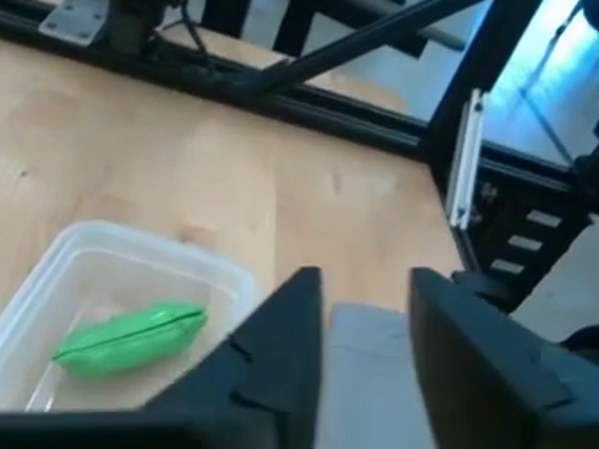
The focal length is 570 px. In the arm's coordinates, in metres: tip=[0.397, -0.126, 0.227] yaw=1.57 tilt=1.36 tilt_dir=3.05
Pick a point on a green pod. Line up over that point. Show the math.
Green pod: pixel (131, 338)
Spot straight below the gripper: below the picture
Gap right in the picture ~ -0.048 m
Gap up in the picture ~ 0.145 m
Picture right, in the arm's axes = (cos(yaw), sin(yaw)) = (cos(1.57), sin(1.57)) = (0.001, 1.000)
Picture up, in the arm's axes = (-sin(yaw), cos(yaw)) = (-1.000, 0.001)
Move = gap right * picture right + gap up * picture up = -0.048 * (0.001, 1.000) + 0.145 * (-1.000, 0.001) = (-0.145, -0.048) m
New position = tip + move = (0.397, -0.126) + (-0.145, -0.048) = (0.252, -0.174) m
Length of the move = sqrt((-0.145)**2 + (-0.048)**2) = 0.153 m
Already lined up (within 0.02 m)? 0.153 >= 0.02, so no
